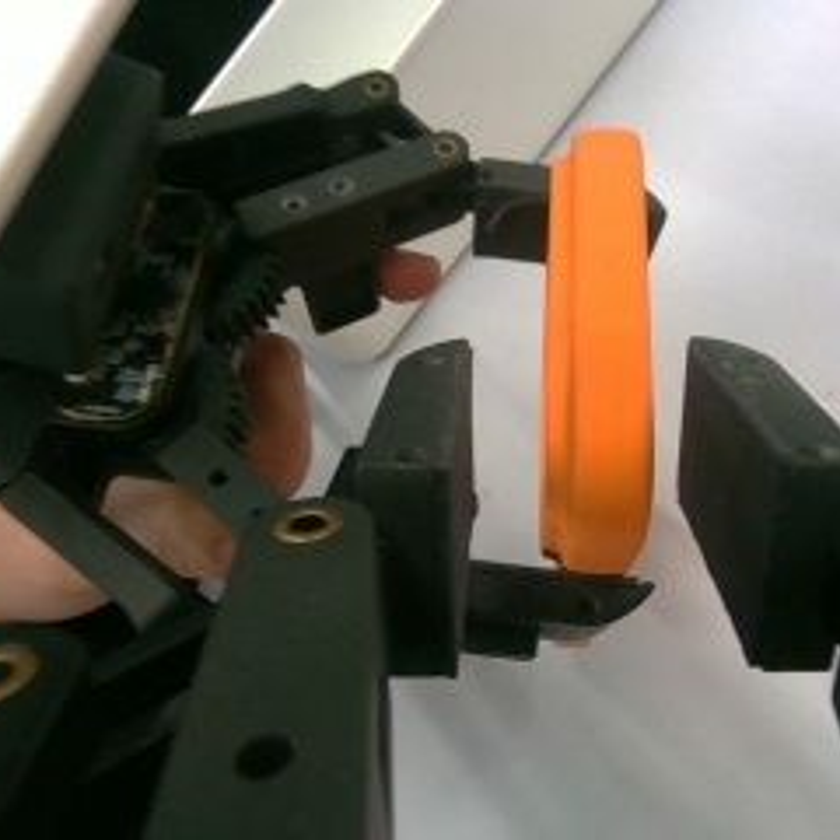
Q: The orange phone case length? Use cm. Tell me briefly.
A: From one end to the other, the orange phone case is roughly 7 cm.
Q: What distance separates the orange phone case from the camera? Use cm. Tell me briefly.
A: The distance between the lens and the orange phone case is 11 cm.
